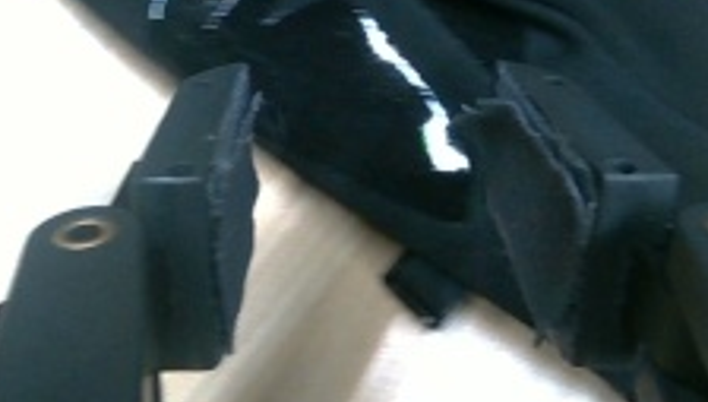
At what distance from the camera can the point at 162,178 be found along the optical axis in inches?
2.85

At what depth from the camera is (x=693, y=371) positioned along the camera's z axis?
0.073m

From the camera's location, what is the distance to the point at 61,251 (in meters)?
0.069

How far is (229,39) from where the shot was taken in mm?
139

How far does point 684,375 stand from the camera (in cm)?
7.4

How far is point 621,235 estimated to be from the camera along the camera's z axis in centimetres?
8.0

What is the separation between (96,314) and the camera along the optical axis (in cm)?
6.3

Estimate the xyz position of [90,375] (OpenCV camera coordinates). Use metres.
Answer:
(-0.022, 0.014, 0.057)

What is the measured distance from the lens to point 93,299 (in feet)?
0.211

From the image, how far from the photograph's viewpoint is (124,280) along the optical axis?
0.217 ft

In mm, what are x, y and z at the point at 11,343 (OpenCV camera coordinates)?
(-30, 12, 59)

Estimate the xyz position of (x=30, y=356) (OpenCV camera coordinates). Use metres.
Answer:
(-0.027, 0.013, 0.058)
